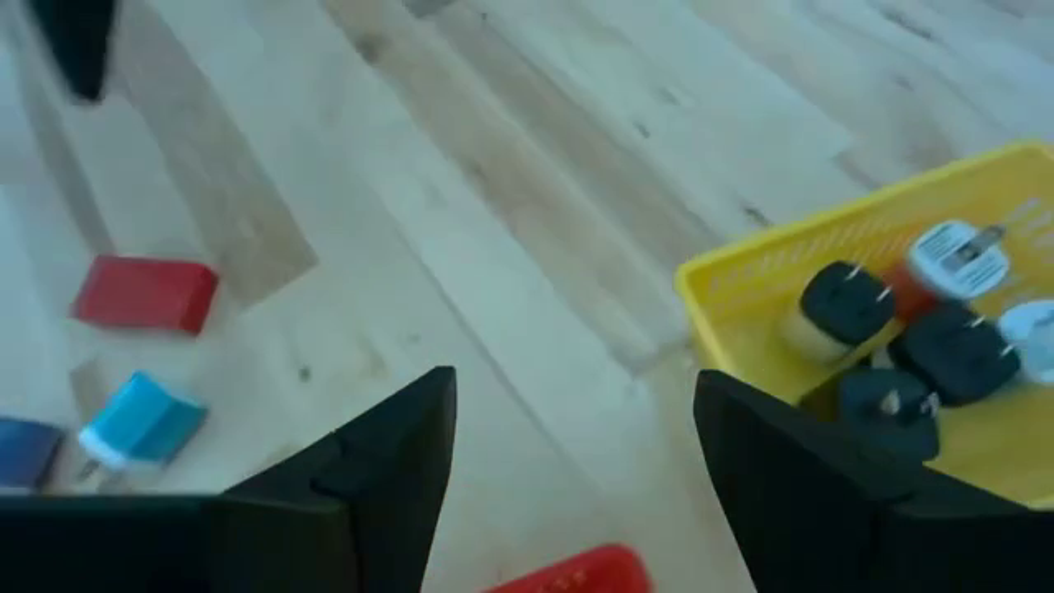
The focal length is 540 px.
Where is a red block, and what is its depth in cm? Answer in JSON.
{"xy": [140, 294], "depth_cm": 26.4}
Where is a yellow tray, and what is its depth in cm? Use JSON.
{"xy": [741, 282], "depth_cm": 21.6}
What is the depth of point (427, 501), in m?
0.086
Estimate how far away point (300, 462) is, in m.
0.067
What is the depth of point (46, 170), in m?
0.325
